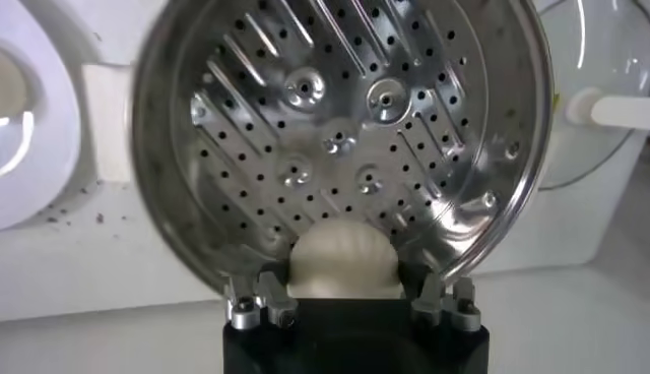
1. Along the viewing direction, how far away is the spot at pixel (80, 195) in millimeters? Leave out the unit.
421
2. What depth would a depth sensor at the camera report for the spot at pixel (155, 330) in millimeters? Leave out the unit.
477
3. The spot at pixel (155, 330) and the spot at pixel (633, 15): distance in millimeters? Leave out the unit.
812
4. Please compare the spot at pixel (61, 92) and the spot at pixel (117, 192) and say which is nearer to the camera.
spot at pixel (61, 92)
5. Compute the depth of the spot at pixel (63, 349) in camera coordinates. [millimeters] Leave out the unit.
448
